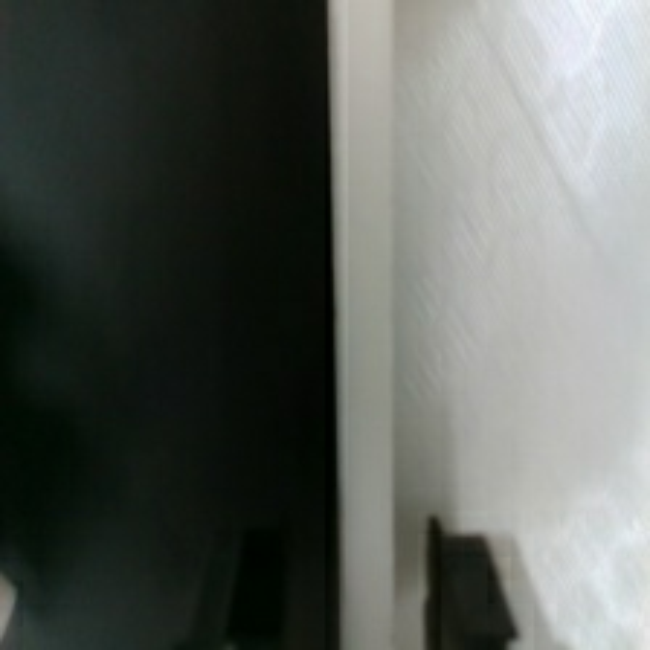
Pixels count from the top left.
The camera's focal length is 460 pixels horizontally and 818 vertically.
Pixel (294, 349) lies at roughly 8.7 centimetres from the camera.
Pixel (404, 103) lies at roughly 8.1 centimetres from the camera.
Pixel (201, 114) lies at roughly 7.9 centimetres from the camera.
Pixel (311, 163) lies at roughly 8.1 centimetres from the camera.
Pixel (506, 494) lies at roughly 8.7 centimetres from the camera.
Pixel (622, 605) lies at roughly 9.6 centimetres from the camera.
